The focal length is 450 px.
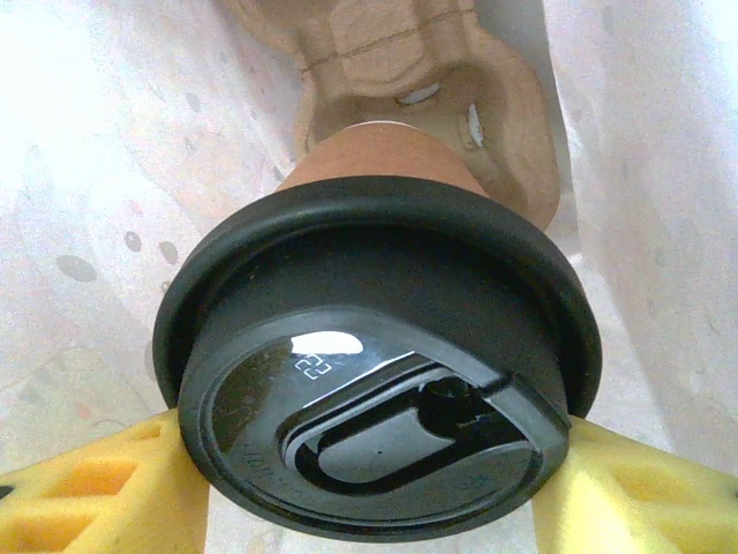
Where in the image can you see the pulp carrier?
(403, 57)

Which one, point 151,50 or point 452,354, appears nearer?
point 452,354

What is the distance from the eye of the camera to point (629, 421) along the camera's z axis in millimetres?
255

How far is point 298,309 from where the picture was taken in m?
0.065

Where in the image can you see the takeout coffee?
(386,156)

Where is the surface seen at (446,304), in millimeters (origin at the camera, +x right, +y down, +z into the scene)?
(12, 4, 69)

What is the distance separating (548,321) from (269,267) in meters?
0.052

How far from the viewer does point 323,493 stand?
89mm

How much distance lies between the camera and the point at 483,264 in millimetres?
78

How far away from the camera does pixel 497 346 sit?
0.068 meters

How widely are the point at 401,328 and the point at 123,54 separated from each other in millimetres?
248

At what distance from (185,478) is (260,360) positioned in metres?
0.027

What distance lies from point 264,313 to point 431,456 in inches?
1.64

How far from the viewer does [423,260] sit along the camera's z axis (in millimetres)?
73

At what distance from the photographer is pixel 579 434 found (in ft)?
0.268

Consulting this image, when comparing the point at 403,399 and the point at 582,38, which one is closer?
the point at 403,399

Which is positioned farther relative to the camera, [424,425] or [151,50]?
[151,50]

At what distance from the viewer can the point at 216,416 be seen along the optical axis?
7.9 cm

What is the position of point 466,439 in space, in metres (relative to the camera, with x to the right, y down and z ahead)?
(0.018, 0.029, 0.080)
